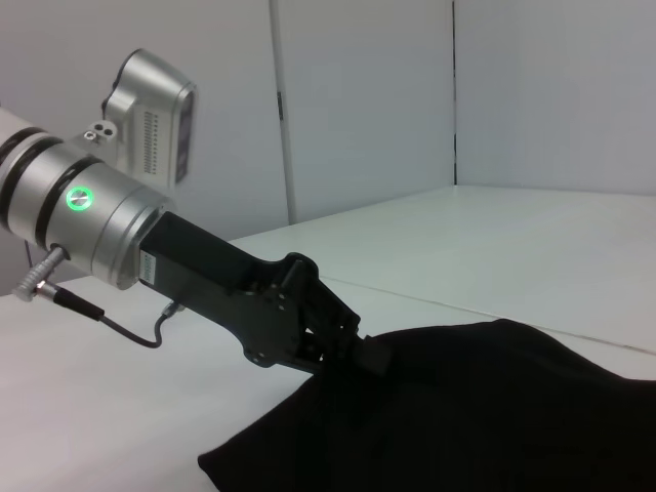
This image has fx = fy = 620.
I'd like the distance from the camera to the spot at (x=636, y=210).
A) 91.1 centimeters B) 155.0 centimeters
A) 91.1 centimeters
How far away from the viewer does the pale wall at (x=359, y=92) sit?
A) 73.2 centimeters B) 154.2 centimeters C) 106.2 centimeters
C) 106.2 centimeters
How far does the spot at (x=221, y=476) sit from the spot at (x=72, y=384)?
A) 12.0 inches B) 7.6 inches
B) 7.6 inches
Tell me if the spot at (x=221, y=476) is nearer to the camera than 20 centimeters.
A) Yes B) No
B) No
